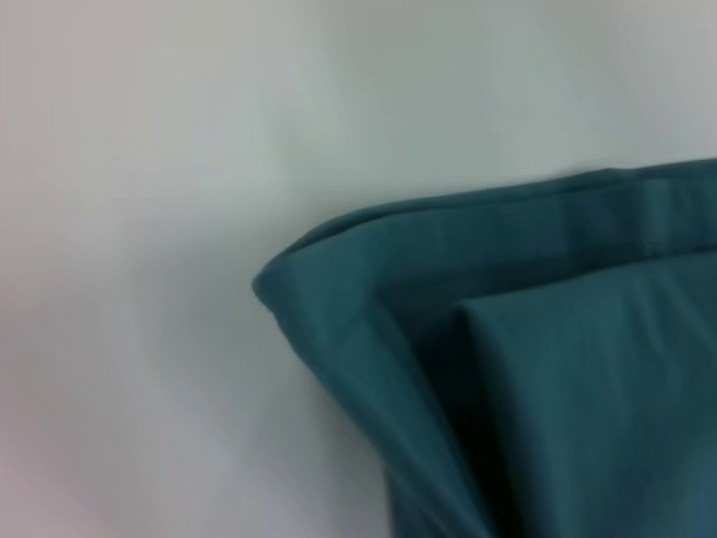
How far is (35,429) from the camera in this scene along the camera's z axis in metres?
0.20

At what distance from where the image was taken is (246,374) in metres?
0.22

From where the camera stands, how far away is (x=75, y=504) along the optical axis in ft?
0.66

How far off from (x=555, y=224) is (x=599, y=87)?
59 millimetres

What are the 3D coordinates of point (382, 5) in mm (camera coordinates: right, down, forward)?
(8, -88, 267)

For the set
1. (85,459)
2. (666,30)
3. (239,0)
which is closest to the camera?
(85,459)

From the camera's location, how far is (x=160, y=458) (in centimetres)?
20.9

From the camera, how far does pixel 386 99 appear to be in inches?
10.23

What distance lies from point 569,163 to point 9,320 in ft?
0.61

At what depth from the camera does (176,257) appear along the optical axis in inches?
8.79

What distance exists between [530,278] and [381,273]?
55 mm

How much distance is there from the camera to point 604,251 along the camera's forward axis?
0.28 meters

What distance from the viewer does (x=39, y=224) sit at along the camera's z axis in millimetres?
213

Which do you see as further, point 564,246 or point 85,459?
point 564,246

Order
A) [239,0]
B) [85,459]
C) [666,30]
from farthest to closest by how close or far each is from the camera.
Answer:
[666,30]
[239,0]
[85,459]

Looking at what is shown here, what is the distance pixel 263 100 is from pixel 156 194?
0.149 feet

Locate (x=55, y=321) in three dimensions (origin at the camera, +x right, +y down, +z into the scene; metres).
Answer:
(-0.080, 0.014, 0.209)

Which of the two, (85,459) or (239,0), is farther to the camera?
(239,0)

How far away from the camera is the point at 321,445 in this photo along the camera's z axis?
0.739 feet

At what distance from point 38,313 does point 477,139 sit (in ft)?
0.49

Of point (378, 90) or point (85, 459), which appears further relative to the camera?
point (378, 90)

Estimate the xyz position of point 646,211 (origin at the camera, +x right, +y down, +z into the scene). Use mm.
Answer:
(102, -20, 283)

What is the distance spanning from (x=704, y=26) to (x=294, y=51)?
171mm
